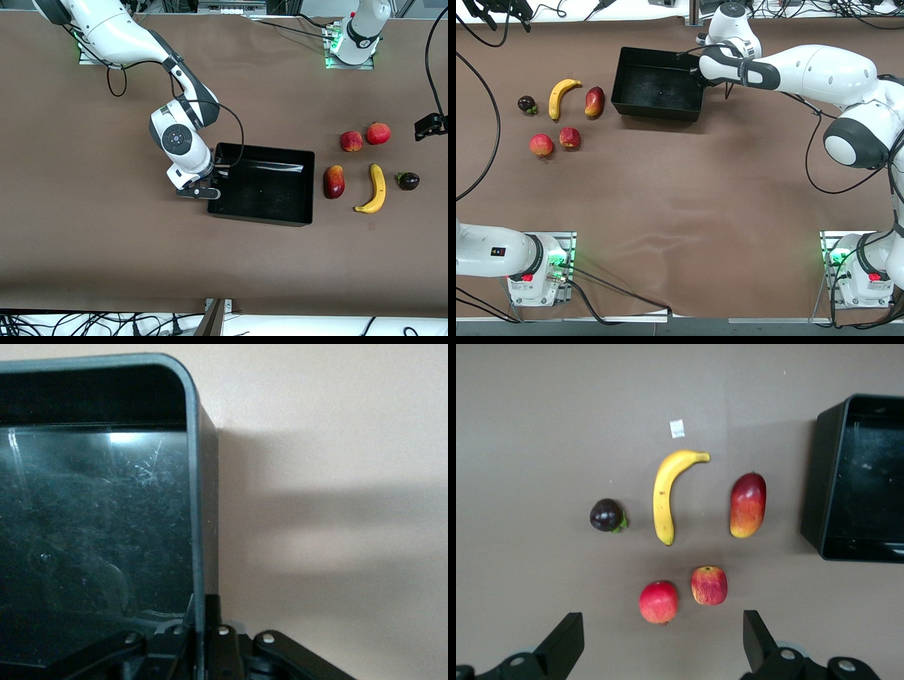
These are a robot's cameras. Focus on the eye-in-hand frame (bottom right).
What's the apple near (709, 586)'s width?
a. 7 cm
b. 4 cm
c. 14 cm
a
